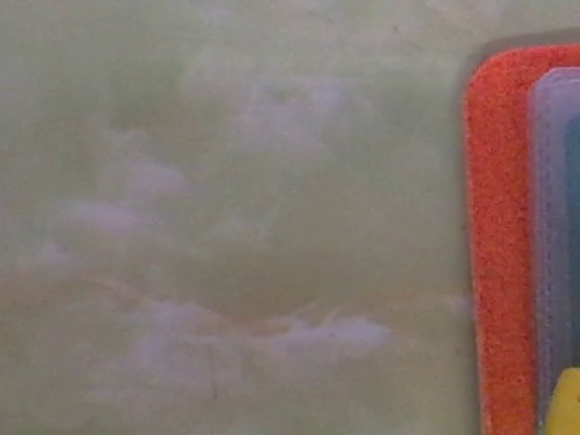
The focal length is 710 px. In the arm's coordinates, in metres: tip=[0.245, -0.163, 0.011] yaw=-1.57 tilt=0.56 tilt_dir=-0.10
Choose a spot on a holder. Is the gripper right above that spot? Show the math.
Holder: at (499, 247)
Going straight down, the gripper lands at: (194, 356)
Error right in the picture ≈ 0.042 m
Error up in the picture ≈ 0.016 m
Picture right, in the arm's axes = (cos(yaw), sin(yaw)) = (cos(-1.57), sin(-1.57)) = (0.001, -1.000)
Picture up, in the arm's axes = (-sin(yaw), cos(yaw)) = (1.000, 0.001)
Move = error right × picture right + error up × picture up = 0.042 × (0.001, -1.000) + 0.016 × (1.000, 0.001) = (0.016, -0.042) m
New position = tip + move = (0.245, -0.163) + (0.016, -0.042) = (0.261, -0.205) m
Length of the move = √(0.016² + (-0.042)²) = 0.045 m
Lined up (within 0.02 m)? 0.045 ≥ 0.02, so no
